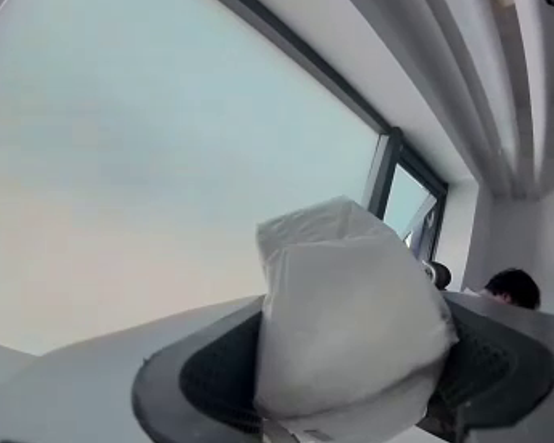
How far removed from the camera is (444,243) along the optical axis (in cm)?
153.2

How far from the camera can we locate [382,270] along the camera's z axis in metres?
0.09

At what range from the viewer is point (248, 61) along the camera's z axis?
0.75m

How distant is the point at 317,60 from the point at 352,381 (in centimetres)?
101.9

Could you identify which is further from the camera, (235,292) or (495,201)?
(495,201)

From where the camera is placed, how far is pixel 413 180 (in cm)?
153.0

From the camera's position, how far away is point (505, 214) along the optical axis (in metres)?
1.73

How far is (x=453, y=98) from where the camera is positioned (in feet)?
3.06

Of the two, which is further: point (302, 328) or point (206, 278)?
point (206, 278)

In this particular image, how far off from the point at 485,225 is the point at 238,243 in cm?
211.4

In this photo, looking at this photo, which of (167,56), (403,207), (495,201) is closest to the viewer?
(167,56)

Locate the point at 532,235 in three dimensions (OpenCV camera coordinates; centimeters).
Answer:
(233.5, 25.5, 148.6)

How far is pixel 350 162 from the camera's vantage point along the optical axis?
1.09m

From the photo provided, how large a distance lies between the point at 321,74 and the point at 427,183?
112.4 centimetres

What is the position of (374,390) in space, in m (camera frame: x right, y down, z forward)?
(0.032, 0.065, 0.079)

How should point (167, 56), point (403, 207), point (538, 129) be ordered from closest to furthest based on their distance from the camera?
point (167, 56)
point (538, 129)
point (403, 207)

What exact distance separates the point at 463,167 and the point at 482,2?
106.6 centimetres

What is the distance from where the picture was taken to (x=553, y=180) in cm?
132.9

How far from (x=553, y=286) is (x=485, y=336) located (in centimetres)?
266.6

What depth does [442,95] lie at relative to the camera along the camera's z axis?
0.89 metres

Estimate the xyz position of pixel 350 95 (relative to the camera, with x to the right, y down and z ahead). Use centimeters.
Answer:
(30.8, -56.0, 94.1)

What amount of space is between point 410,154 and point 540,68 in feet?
2.74
